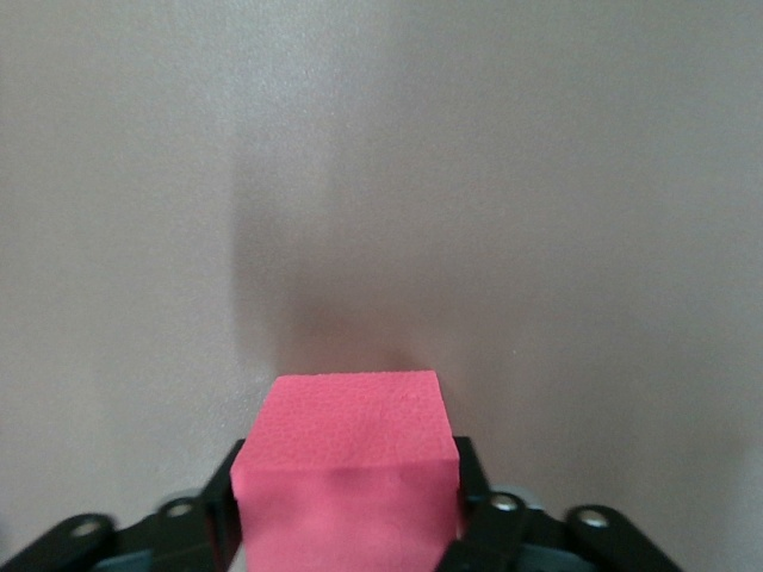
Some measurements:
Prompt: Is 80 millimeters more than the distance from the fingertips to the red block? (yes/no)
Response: yes

